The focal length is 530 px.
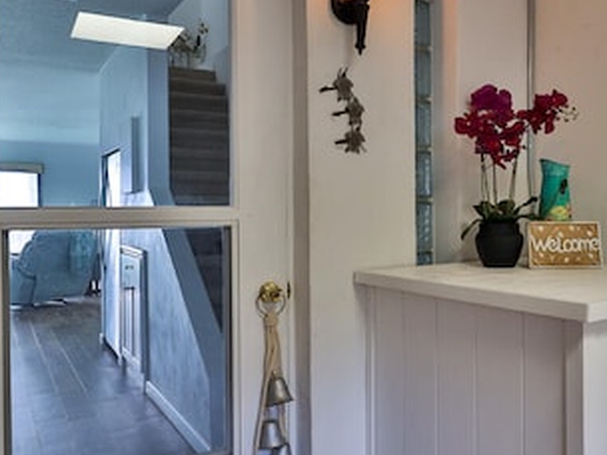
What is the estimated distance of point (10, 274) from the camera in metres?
1.52

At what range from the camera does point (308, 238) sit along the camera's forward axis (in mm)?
1664

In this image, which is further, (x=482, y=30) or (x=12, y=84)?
(x=482, y=30)

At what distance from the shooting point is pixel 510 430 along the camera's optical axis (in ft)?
3.77

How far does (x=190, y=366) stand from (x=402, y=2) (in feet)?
4.47

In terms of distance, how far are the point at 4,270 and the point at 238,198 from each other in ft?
1.91

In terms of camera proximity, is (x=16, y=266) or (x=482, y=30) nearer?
(x=16, y=266)

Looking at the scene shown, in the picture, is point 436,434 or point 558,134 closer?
point 436,434

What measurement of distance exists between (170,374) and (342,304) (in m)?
0.54

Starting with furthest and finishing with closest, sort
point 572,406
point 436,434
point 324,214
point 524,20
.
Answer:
point 524,20 → point 324,214 → point 436,434 → point 572,406

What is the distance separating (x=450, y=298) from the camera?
129cm

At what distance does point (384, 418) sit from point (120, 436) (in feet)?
2.44

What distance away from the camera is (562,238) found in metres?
1.51

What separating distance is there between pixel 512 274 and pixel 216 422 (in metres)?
1.00

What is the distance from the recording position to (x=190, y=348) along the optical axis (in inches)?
68.4

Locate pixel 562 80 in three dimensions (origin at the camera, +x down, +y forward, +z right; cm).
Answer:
(-57, 187, 100)

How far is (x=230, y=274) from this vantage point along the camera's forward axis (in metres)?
1.70

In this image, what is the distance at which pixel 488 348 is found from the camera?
3.99 ft

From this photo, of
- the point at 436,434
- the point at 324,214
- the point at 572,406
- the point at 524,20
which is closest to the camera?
the point at 572,406

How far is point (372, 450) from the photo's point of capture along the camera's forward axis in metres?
1.71

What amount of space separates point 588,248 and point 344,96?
911 mm

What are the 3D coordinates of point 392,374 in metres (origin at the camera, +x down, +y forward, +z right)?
(0.45, 1.60, 0.28)

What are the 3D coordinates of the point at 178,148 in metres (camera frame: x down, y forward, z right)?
(-0.23, 1.68, -0.34)
